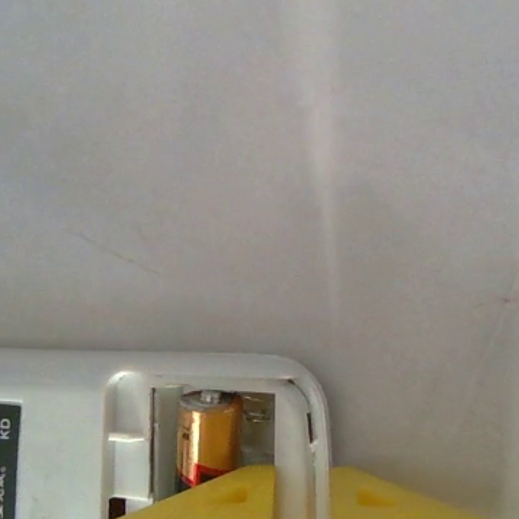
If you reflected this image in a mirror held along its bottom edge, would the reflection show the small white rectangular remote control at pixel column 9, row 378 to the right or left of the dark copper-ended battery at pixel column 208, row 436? Left.
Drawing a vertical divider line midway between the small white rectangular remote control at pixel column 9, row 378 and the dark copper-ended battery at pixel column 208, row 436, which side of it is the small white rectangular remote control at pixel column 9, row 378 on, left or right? Left.
